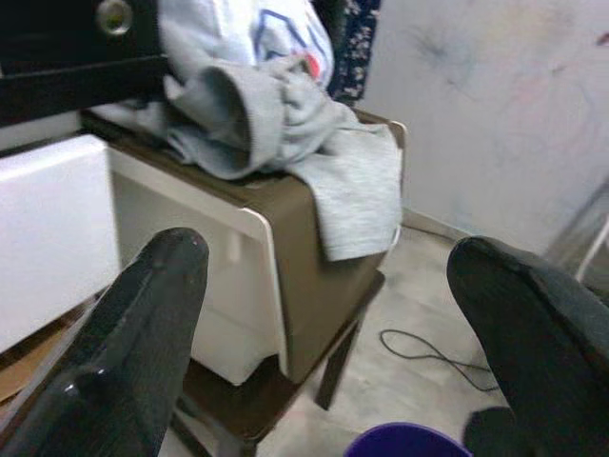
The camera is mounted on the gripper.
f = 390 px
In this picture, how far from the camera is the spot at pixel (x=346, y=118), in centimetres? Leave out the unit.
46.3
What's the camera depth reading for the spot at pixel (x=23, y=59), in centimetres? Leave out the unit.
23.1
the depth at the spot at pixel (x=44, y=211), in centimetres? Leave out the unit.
28.7
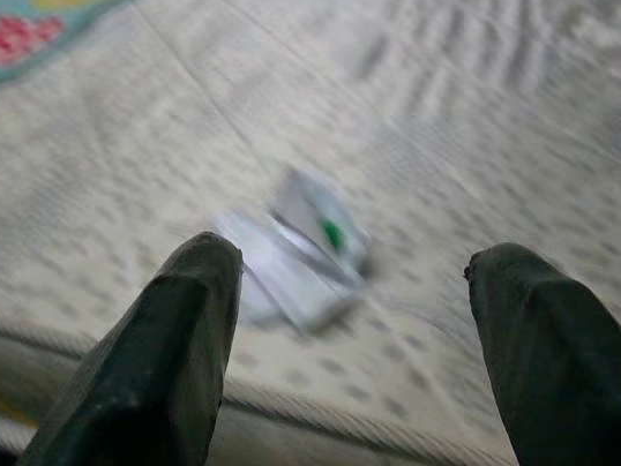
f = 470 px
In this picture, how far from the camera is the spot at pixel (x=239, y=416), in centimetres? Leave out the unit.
23.4
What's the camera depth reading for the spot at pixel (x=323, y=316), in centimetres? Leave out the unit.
26.1
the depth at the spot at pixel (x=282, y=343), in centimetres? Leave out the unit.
25.1
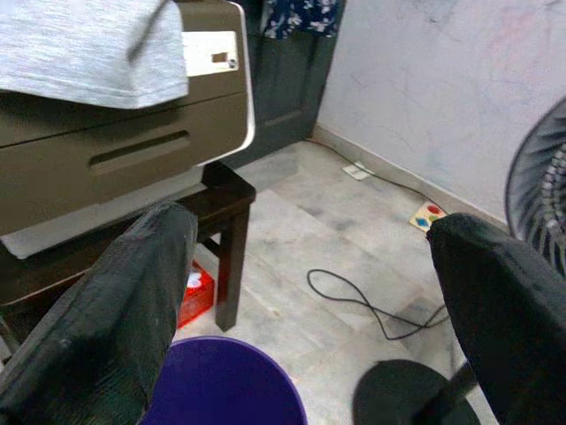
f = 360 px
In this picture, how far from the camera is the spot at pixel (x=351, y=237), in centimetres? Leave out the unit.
120.6
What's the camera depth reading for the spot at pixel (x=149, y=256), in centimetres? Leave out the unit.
6.9
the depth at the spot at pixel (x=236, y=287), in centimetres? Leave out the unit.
80.3
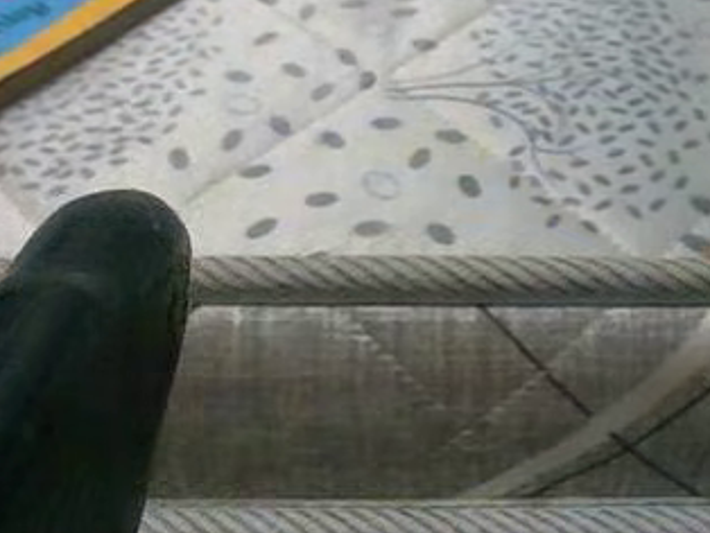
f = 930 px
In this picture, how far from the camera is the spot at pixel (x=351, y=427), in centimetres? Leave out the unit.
24.3
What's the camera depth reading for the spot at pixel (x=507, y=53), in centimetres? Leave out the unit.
28.0
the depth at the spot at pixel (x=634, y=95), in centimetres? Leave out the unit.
26.5
